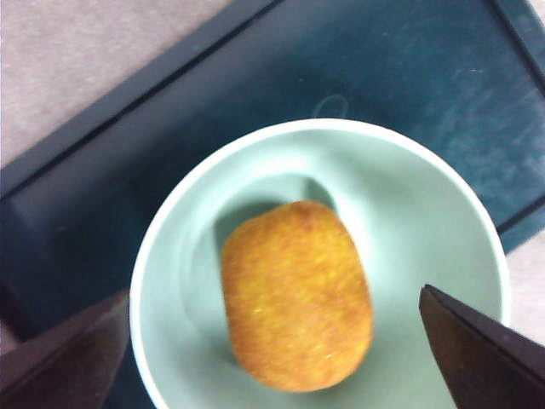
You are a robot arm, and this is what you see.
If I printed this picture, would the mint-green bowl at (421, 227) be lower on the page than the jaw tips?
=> No
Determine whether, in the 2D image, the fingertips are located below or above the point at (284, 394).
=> Above
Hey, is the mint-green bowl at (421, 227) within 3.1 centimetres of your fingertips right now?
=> No
